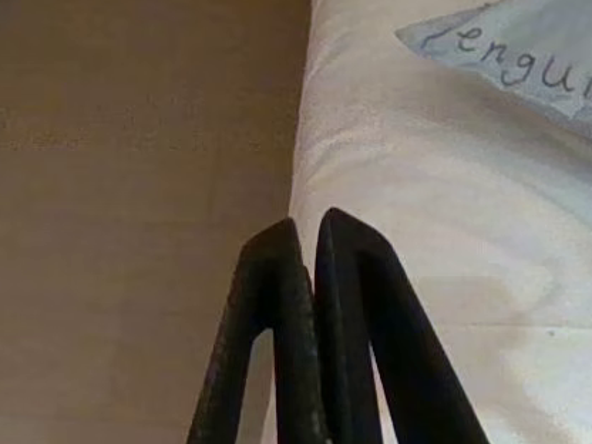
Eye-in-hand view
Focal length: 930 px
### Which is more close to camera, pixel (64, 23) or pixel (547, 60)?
pixel (547, 60)

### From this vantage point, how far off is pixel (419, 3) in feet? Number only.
2.7

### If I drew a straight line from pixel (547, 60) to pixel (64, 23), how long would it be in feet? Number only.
4.7

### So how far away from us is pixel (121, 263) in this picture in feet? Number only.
4.5

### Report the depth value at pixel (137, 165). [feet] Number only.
5.1

